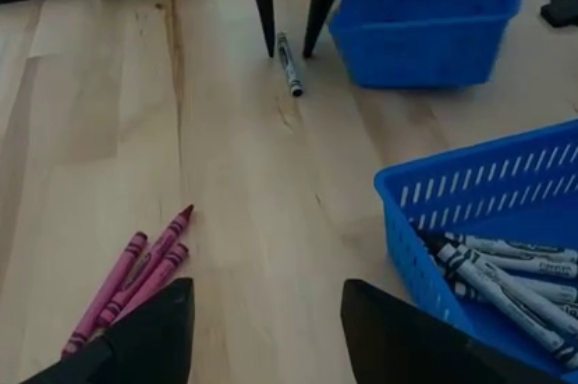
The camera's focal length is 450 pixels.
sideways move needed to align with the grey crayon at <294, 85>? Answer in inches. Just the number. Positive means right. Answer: +1.5
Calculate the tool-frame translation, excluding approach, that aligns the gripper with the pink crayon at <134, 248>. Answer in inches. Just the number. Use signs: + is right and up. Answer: (-2.7, -2.0)
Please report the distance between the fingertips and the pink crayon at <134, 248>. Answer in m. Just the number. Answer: 0.172
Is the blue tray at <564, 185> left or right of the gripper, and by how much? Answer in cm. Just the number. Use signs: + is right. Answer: +17.8
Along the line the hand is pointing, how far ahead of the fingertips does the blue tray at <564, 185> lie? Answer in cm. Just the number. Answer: 14.9
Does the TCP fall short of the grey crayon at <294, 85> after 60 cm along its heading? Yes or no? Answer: no
